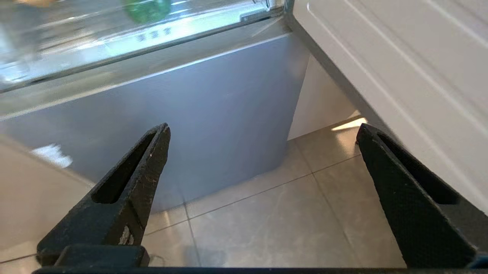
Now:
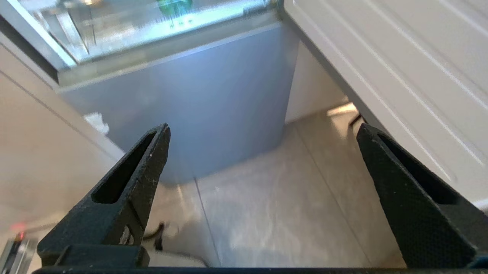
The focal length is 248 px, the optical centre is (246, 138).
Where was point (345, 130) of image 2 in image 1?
[352, 148]
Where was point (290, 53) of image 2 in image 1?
[297, 69]
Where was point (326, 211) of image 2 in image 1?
[332, 243]
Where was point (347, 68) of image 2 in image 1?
[387, 105]
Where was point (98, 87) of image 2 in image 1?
[47, 116]
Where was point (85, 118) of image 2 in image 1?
[37, 152]
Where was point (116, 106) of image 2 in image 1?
[74, 138]
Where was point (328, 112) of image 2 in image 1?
[334, 128]
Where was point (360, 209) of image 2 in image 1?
[370, 241]
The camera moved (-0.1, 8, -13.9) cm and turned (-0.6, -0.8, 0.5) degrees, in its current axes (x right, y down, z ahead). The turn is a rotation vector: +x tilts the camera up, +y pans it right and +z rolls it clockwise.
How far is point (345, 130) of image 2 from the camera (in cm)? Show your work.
Same point in image 1: (352, 148)
Lens distortion: small
Without the rotation = (352, 148) rotated by (0.6, 0.8, -0.5) degrees = (356, 145)
Parallax in y = 145 − 130 = 15 px
Pixels from centre = 145 − 138 = 7 px
Depth = (focal length × move down − pixels from centre × move ahead) ÷ parallax = (248 × 8 − 7 × (-13.9)) ÷ 15 = (1984 − (-97.3)) ÷ 15 = 2081.3 ÷ 15 = 138.8 cm
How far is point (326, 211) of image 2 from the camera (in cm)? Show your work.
Same point in image 1: (332, 243)
Lens distortion: small
Without the rotation = (332, 243) rotated by (0.6, 0.8, -0.5) degrees = (336, 240)
Parallax in y = 240 − 211 = 29 px
Pixels from centre = 240 − 138 = 102 px
Depth = (focal length × move down − pixels from centre × move ahead) ÷ parallax = (248 × 8 − 102 × (-13.9)) ÷ 29 = (1984 − (-1417.8)) ÷ 29 = 3401.8 ÷ 29 = 117.3 cm
